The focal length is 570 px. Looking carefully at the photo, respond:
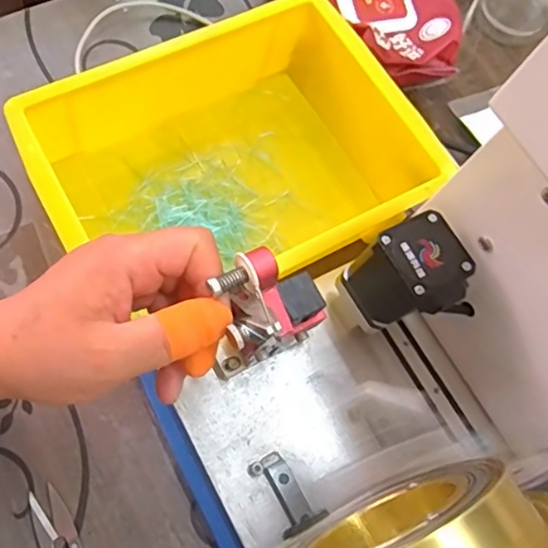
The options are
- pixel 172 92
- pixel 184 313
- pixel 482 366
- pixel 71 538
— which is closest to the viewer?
pixel 184 313

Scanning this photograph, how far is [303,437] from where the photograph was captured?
35.3 centimetres

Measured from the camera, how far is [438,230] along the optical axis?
1.054ft

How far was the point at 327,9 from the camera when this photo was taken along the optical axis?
0.410m

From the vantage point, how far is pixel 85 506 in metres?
0.328

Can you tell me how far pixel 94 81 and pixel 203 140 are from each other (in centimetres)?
11.0

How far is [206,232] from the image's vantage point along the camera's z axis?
0.258 metres

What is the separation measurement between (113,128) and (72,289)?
0.205 meters

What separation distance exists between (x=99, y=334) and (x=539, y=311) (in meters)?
0.235

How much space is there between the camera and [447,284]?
0.309m

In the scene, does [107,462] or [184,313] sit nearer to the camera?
[184,313]

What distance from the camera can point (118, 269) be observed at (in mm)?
236

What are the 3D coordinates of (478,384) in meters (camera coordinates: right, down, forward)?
(0.118, 0.066, 0.360)

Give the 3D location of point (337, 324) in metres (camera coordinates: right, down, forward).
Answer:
(0.039, 0.033, 0.381)

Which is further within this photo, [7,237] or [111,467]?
[7,237]

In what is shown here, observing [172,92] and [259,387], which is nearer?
[259,387]

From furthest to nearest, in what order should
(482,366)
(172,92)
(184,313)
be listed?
(172,92) > (482,366) > (184,313)

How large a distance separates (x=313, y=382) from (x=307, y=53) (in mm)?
250

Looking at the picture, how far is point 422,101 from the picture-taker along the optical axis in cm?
50.0

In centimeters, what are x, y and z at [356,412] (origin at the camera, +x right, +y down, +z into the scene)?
(4.8, 8.6, 36.4)

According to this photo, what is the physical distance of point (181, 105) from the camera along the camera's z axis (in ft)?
1.392

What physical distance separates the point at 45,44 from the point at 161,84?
12.3cm
